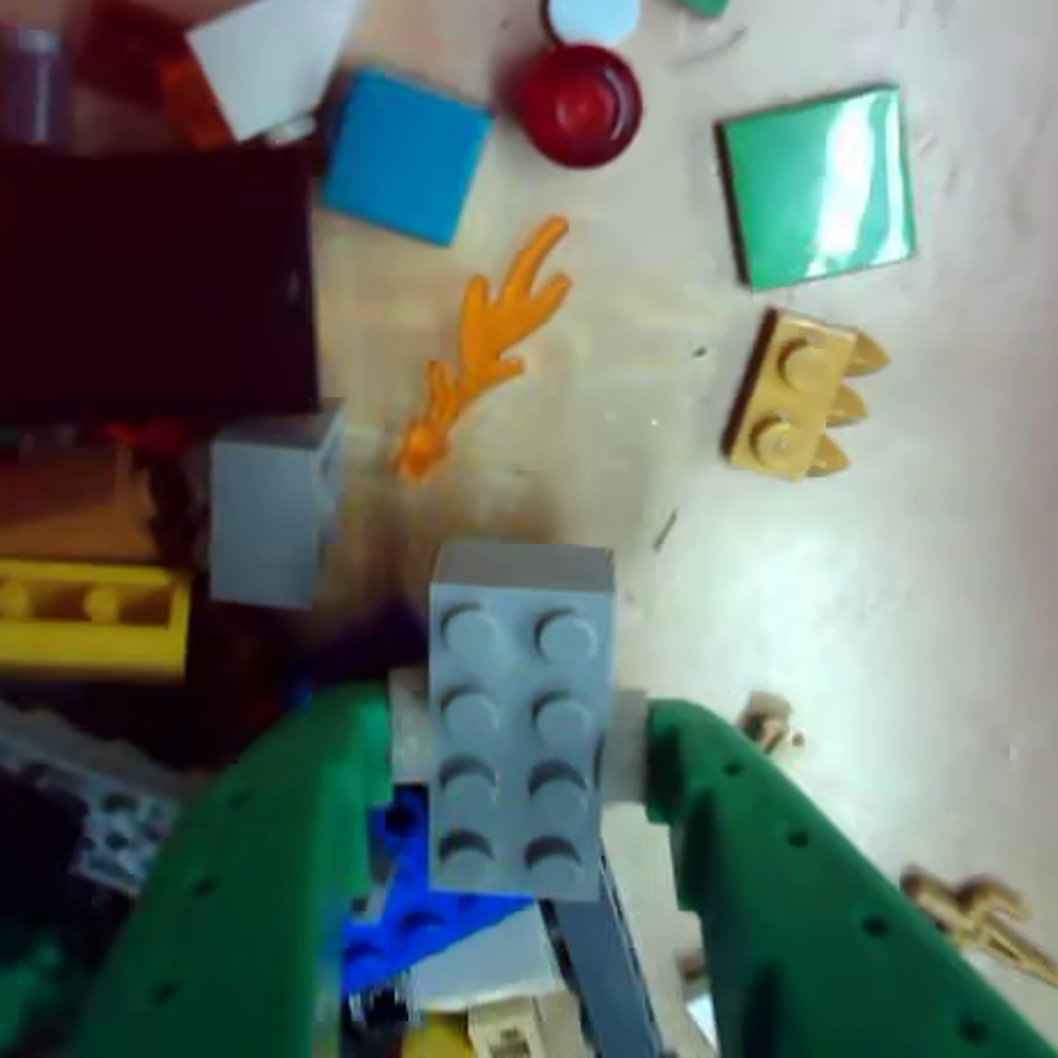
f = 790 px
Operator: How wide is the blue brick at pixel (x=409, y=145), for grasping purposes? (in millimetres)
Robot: 20 millimetres
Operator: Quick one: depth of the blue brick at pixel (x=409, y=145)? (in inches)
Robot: 5 inches
